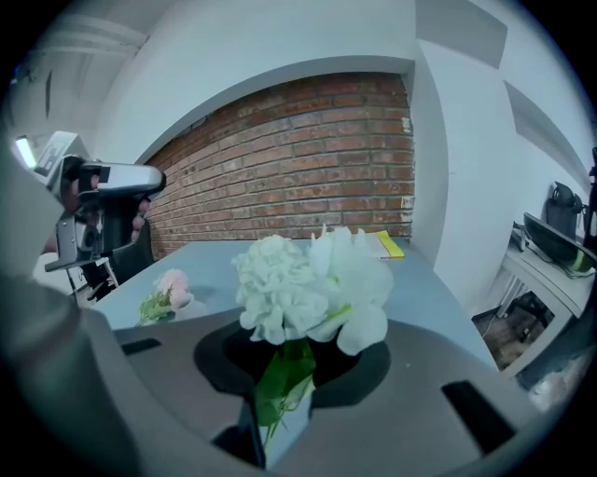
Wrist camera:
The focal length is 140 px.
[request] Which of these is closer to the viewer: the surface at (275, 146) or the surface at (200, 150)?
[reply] The surface at (275, 146) is nearer the lens.
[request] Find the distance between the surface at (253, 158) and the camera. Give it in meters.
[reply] About 0.565 metres from the camera.
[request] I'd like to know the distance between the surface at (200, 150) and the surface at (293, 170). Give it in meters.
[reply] I get 0.544 metres.
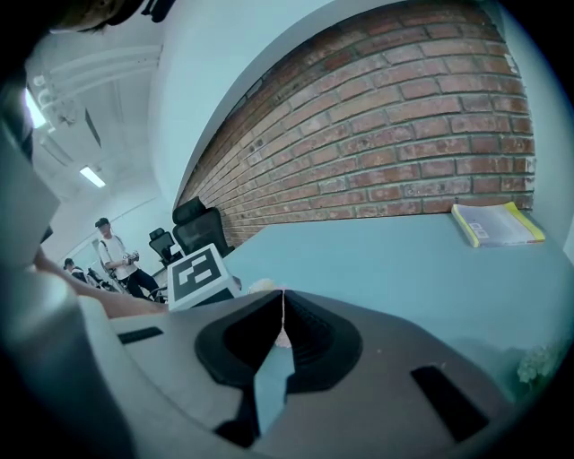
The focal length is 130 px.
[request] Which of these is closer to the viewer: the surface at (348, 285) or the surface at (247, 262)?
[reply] The surface at (348, 285) is nearer the lens.
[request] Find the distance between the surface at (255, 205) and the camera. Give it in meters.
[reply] About 0.857 metres from the camera.
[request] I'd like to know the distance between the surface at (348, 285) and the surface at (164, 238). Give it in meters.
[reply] I get 2.985 metres.
